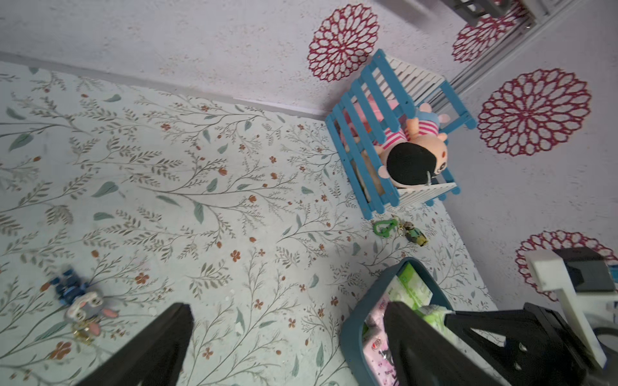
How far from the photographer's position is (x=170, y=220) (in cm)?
34.0

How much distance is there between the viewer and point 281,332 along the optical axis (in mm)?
338

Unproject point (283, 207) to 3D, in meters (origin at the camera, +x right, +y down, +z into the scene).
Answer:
(-0.024, 0.033, 0.442)

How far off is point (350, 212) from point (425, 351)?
0.460 meters

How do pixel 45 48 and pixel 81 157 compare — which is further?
pixel 45 48

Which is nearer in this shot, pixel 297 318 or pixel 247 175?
pixel 297 318

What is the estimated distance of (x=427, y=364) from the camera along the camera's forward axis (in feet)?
0.226

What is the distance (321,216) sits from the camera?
18.72 inches

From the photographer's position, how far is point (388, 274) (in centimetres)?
43.2

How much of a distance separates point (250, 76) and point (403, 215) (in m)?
0.527

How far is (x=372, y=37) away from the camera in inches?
20.01

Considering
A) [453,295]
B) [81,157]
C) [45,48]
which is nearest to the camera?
[81,157]

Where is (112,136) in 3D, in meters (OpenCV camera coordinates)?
(-0.301, -0.084, 0.358)

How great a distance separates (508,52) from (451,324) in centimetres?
72.3

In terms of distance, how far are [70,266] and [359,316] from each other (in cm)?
41.5

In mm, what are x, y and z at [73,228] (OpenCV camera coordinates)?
(-291, 46, 284)

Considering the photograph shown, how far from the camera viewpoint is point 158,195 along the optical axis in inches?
13.74

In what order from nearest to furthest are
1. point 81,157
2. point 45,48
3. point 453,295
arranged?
1. point 81,157
2. point 45,48
3. point 453,295

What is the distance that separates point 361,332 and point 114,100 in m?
0.557

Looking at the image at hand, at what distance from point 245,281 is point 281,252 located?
0.261 ft

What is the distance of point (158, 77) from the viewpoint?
45.9 cm

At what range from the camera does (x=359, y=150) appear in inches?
21.28

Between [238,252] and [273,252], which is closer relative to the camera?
[238,252]
